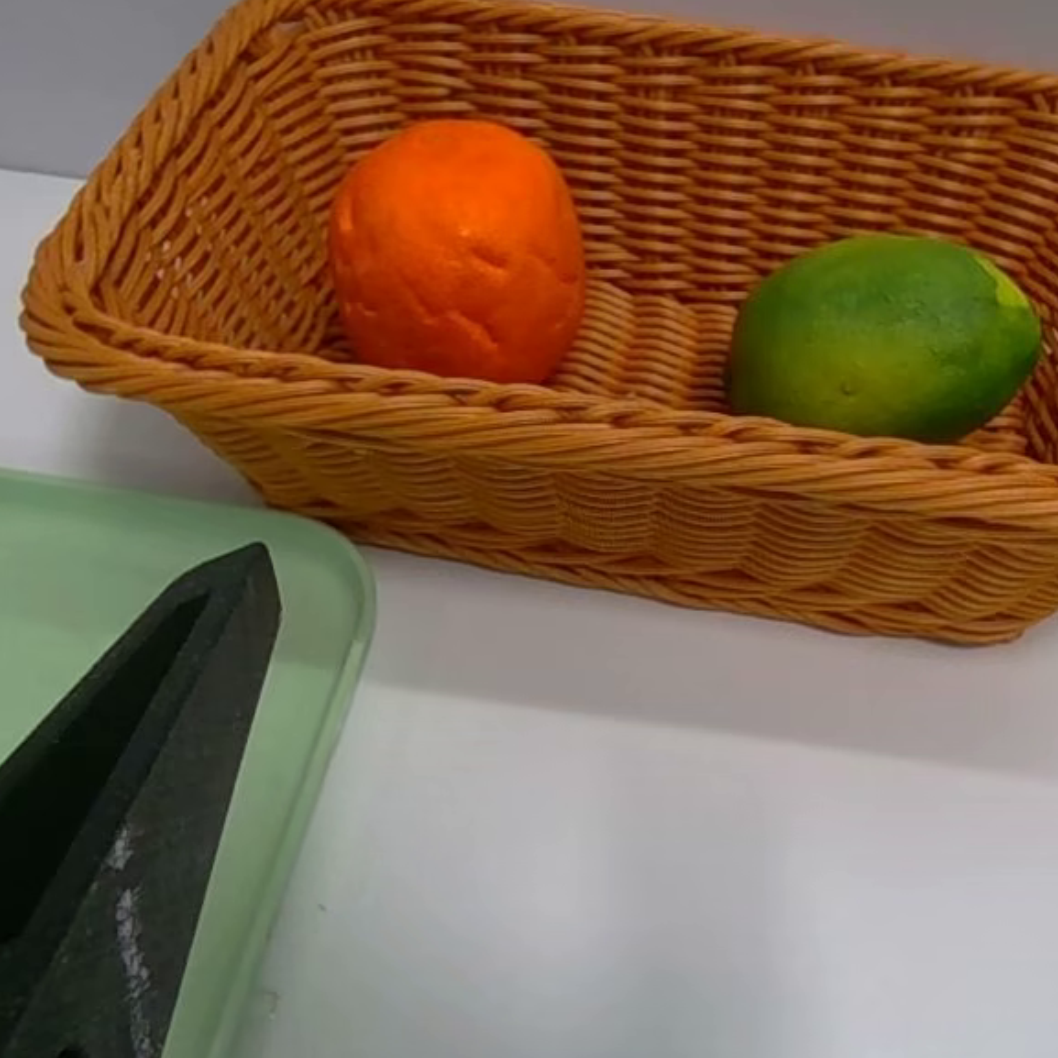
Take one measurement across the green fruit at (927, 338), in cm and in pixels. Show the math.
Physical span: about 8.2 cm
Edges: (738, 320), (1039, 350)
Apparent span = sqrt((1039 - 738)^2 + (350 - 320)^2) = 302 px
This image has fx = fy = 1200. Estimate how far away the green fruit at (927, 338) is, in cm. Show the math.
Depth = focal length * physical span / apparent span = 1200 * 8.2 / 302 = 32.6 cm
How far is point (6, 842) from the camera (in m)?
0.083
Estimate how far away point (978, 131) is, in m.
0.374
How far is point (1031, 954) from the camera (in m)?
0.286
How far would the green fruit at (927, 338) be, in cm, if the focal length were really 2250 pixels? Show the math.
Depth = focal length * physical span / apparent span = 2250 * 8.2 / 302 = 61.1 cm
